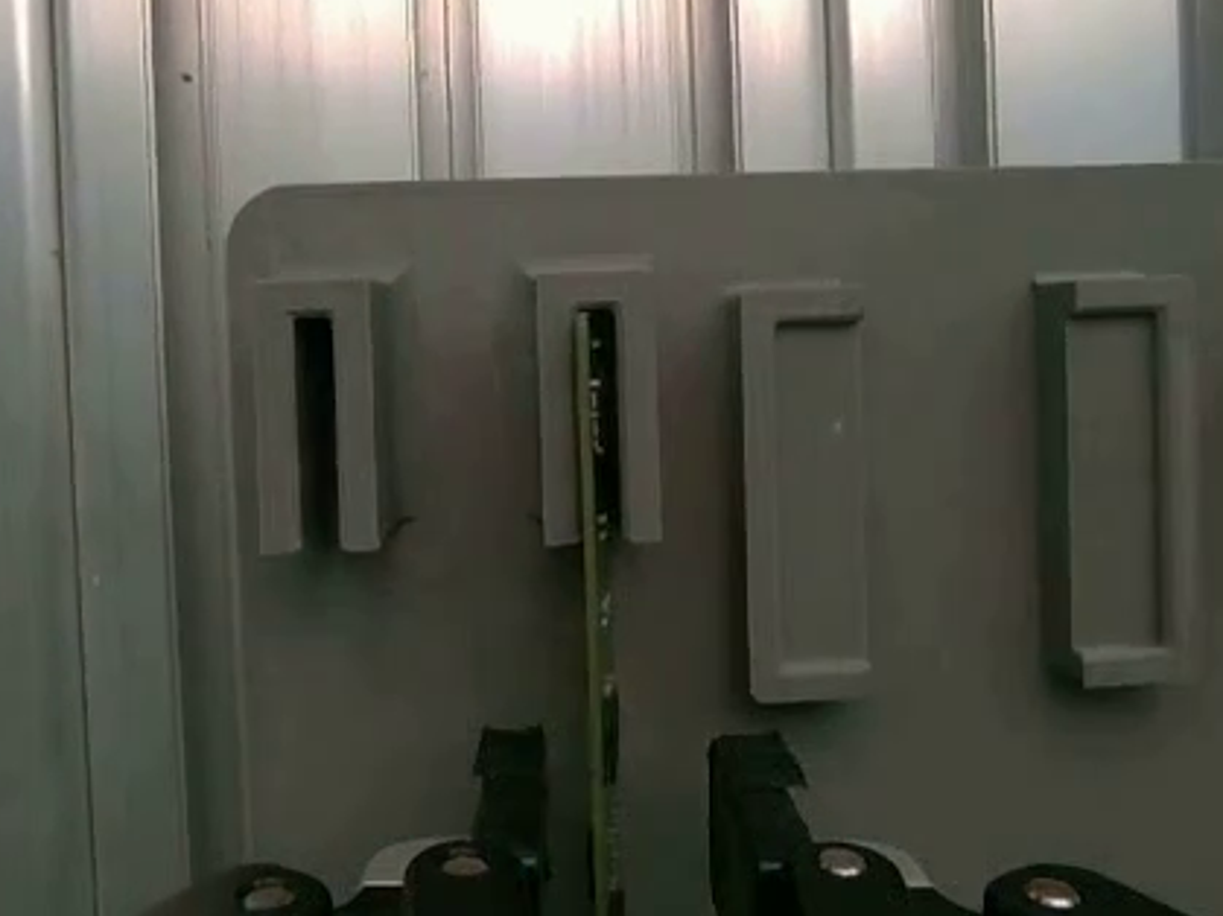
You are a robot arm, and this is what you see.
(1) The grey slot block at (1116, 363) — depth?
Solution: 6.5 inches
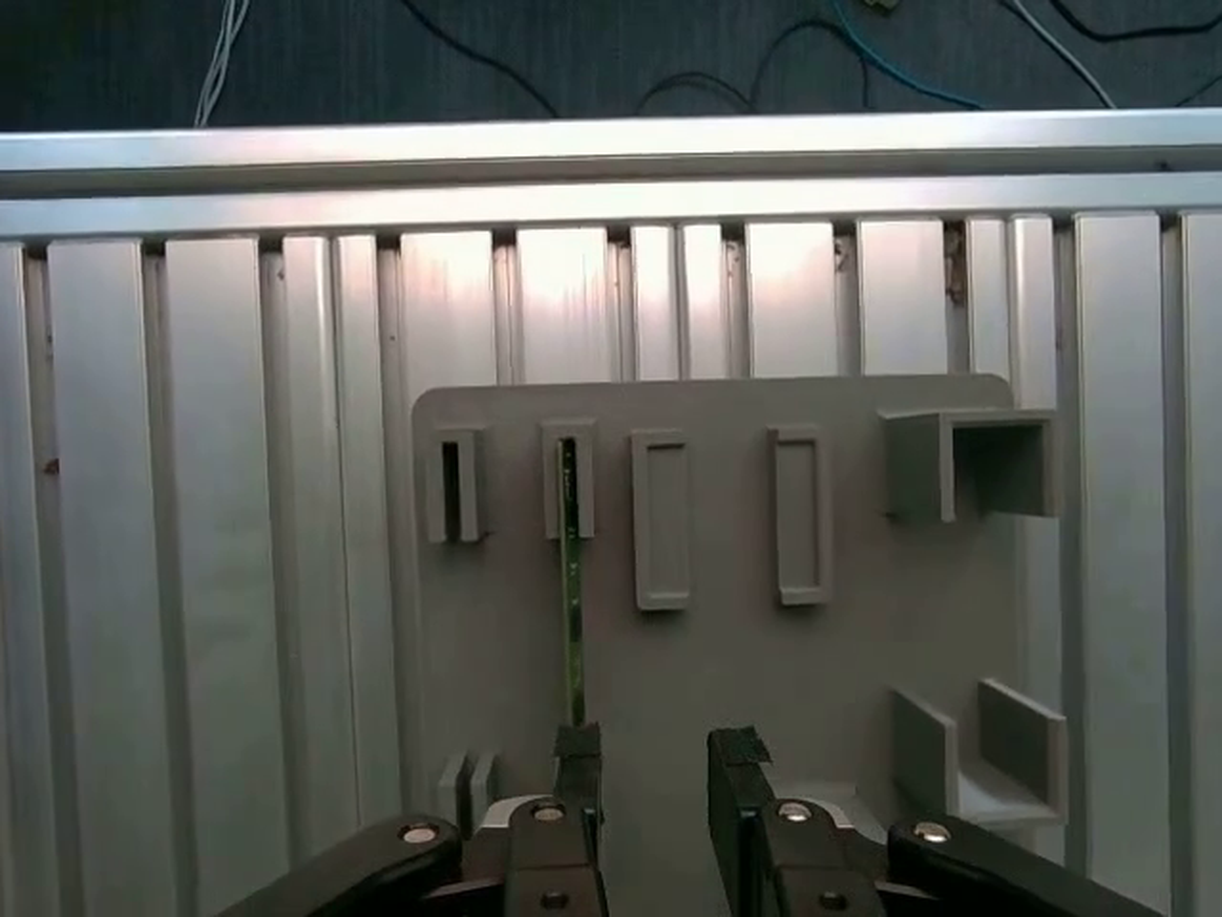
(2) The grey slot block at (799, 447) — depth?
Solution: 9.8 inches
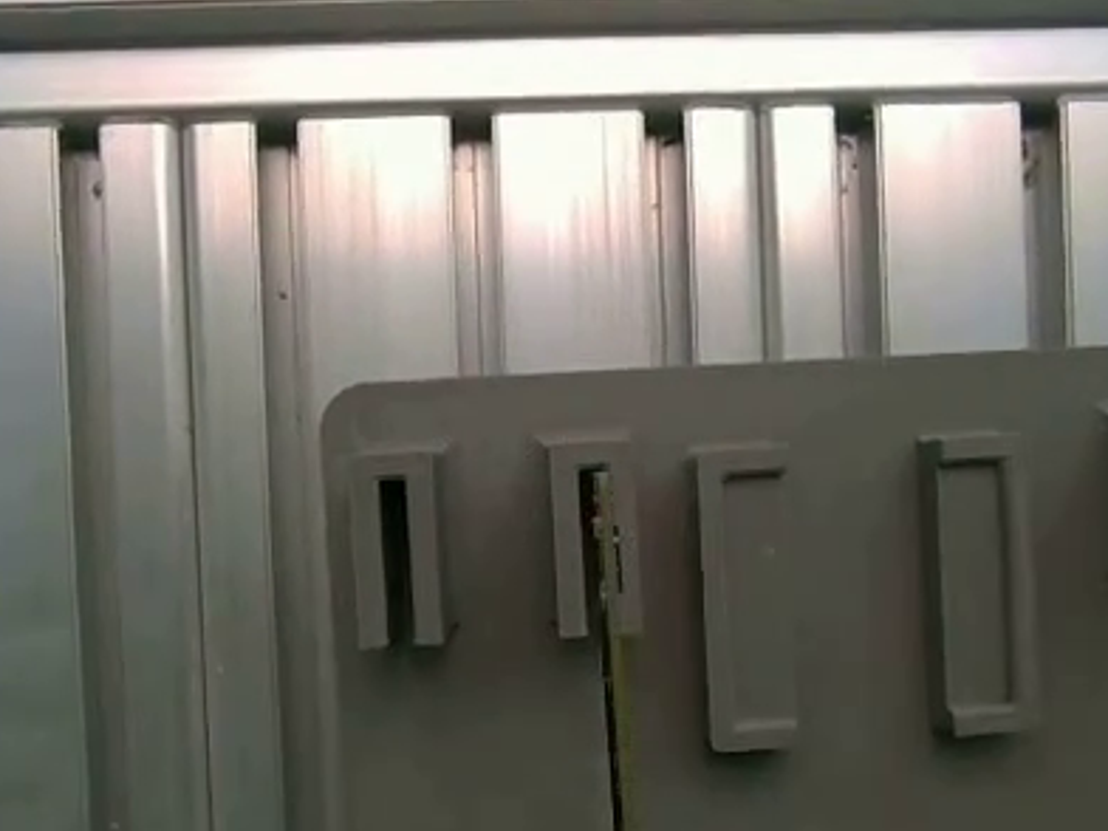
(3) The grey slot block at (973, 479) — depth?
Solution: 8.6 inches
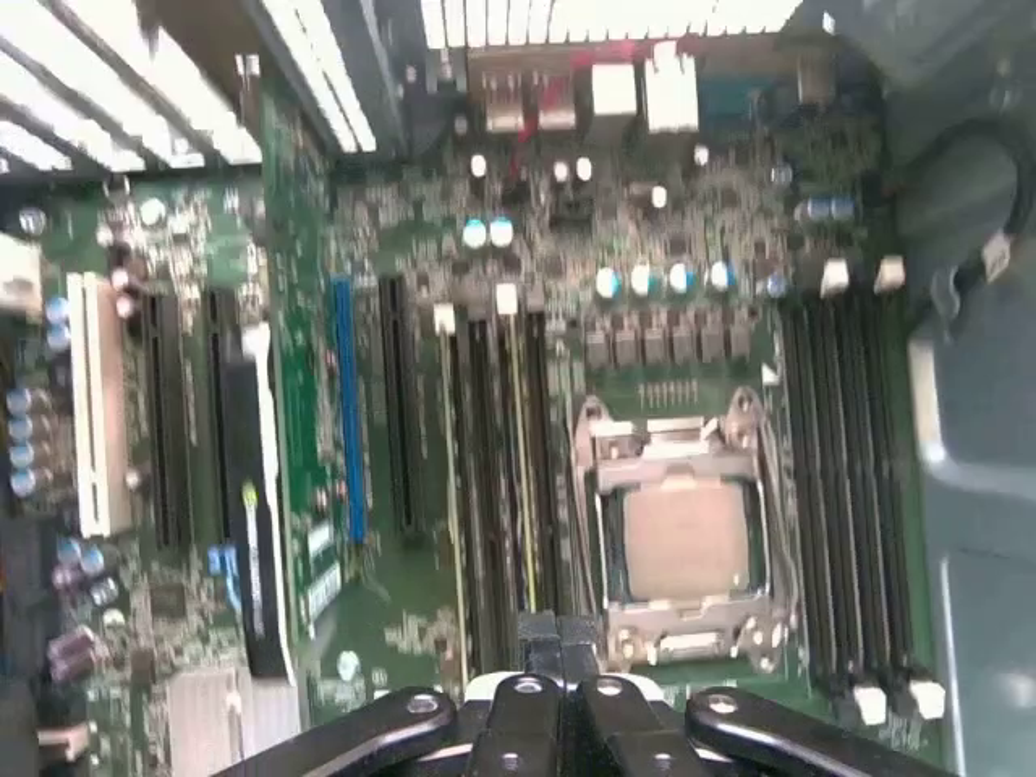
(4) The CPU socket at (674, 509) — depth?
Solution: 8.9 inches
